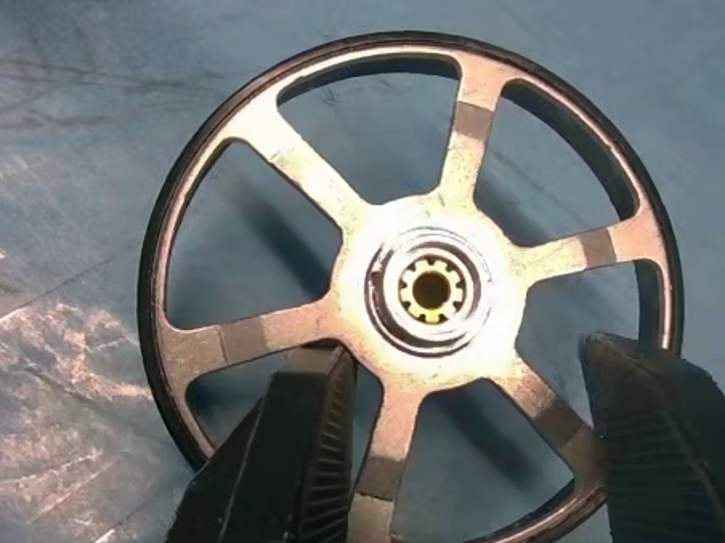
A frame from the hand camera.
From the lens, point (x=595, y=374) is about nine centimetres away.
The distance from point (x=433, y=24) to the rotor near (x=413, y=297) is nine centimetres.
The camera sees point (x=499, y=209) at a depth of fourteen centimetres.
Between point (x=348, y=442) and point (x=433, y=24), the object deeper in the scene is point (x=433, y=24).
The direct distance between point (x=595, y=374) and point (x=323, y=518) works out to five centimetres.
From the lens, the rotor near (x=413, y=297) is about nine centimetres away.
